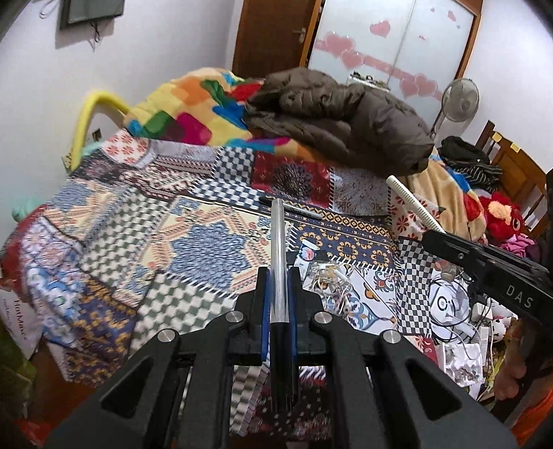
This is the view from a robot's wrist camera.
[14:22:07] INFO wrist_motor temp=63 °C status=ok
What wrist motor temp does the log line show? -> 63 °C
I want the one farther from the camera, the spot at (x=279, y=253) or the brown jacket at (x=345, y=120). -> the brown jacket
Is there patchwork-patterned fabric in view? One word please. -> Yes
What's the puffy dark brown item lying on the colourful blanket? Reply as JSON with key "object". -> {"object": "padded jacket"}
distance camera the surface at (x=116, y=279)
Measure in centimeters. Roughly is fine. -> roughly 28 cm
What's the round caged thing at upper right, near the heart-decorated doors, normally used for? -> Blowing air to cool people
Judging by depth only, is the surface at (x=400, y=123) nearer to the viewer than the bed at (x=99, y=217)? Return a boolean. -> false
